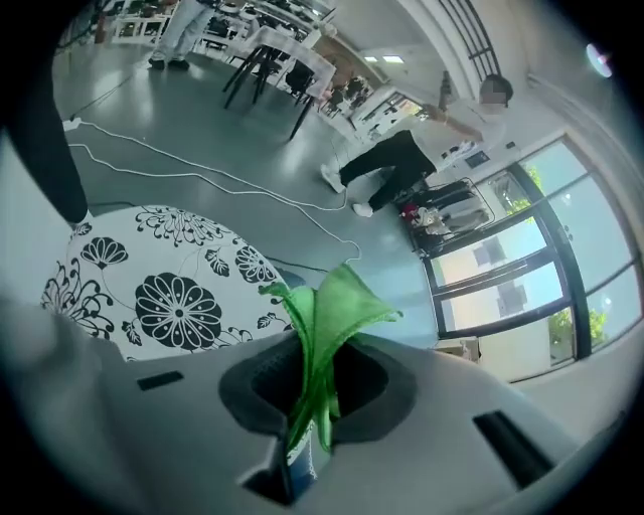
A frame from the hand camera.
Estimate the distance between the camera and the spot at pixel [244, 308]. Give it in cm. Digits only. 17.8
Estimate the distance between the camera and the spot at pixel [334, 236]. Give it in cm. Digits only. 107.1
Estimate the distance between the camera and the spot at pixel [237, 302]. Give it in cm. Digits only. 17.5
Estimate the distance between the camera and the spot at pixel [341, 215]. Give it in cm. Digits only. 123.7
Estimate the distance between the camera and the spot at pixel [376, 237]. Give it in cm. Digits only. 153.5
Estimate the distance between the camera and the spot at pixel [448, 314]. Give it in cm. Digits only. 210.4
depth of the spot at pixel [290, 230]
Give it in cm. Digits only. 83.7
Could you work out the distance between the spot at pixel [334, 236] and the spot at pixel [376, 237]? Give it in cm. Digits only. 67.9
